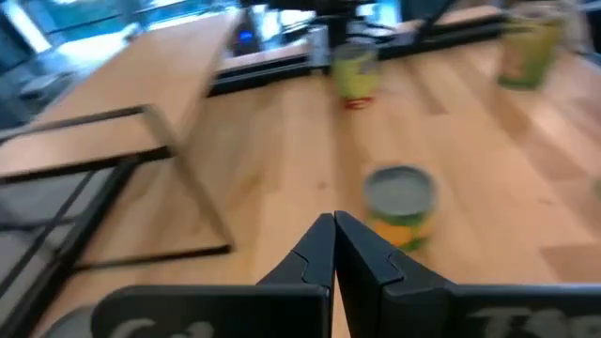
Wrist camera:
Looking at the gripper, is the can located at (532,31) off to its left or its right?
right

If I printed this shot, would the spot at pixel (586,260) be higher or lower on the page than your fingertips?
lower

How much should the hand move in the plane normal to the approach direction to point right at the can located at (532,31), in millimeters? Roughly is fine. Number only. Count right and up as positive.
(281, 93)

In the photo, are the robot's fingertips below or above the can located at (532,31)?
below

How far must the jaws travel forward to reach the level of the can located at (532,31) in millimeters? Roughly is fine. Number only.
326

